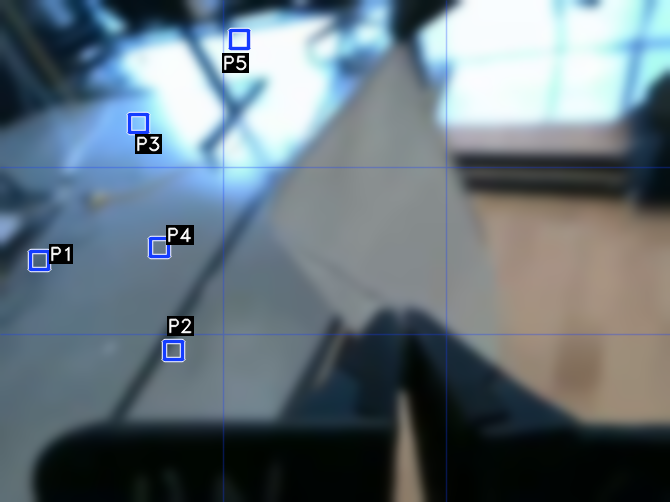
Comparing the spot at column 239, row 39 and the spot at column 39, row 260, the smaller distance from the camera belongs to the spot at column 39, row 260.
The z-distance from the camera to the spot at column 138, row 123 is 11 feet.
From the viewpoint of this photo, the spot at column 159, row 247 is 8 feet away.
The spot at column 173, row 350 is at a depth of 6 feet.
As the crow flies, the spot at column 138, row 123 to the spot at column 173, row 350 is 7 feet.
